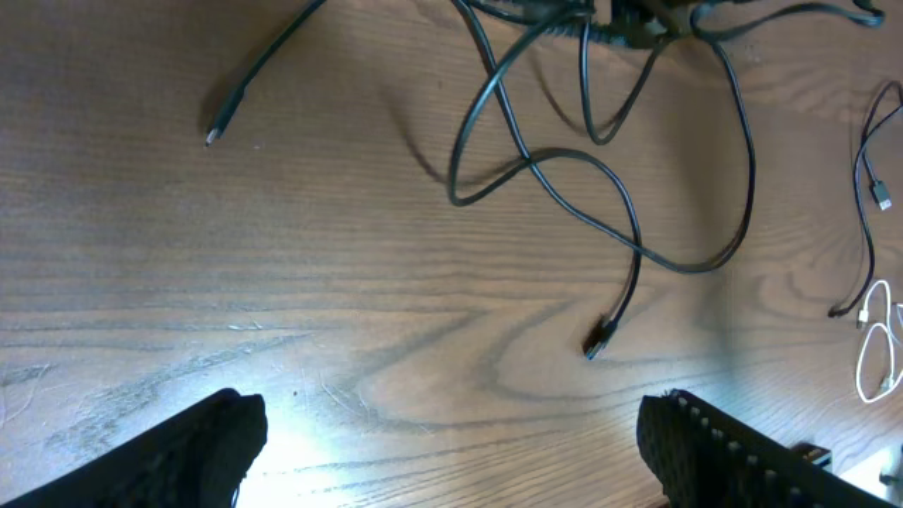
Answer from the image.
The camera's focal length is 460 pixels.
Operator: Along the gripper's forward direction, how far do the fingertips have left to the small plug at <603, 330>? Measure in inches. Roughly is fine.
Robot: 9 inches.
Operator: Am I to the right of the small plug at <603, 330>, meaning I should slide left? (Y/N)
Robot: N.
